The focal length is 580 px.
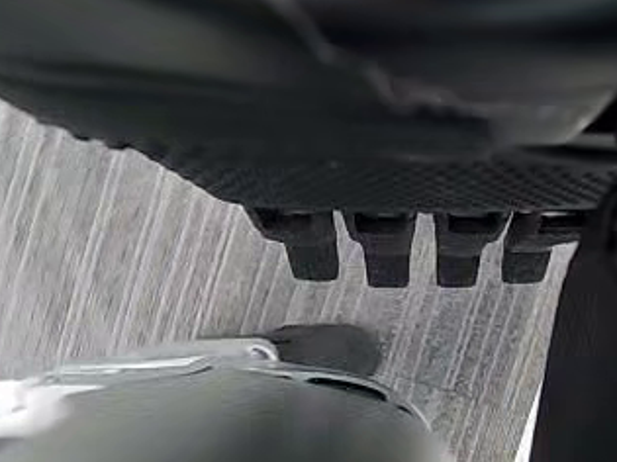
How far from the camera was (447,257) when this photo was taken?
13.0 cm

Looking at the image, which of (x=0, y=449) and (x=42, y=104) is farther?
(x=0, y=449)

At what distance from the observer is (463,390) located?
594mm

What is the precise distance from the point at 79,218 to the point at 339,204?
1.908ft

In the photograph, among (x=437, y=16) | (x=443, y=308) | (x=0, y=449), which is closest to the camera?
(x=437, y=16)

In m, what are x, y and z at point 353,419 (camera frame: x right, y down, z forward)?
(0.007, 0.030, 0.090)

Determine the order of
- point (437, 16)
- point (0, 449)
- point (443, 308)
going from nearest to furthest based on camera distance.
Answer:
point (437, 16), point (0, 449), point (443, 308)

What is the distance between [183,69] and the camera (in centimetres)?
5.7

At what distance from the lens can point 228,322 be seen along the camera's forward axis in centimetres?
61.6

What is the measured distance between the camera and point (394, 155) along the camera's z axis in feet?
0.22

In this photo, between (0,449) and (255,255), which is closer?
(0,449)

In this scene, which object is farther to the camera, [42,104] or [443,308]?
[443,308]

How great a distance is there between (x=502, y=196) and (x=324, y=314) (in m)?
0.54

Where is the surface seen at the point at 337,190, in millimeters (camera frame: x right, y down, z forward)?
(4, -5, 82)

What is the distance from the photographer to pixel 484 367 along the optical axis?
592 mm

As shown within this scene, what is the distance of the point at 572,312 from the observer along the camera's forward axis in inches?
2.36

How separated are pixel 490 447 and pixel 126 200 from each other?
44.6 centimetres

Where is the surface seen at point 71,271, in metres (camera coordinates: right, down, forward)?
(-0.224, 0.044, 0.633)

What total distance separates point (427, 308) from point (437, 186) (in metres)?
0.54

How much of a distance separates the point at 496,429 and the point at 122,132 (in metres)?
0.61

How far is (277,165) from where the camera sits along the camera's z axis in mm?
74

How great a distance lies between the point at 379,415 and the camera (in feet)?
0.31

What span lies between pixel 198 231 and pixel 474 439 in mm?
358
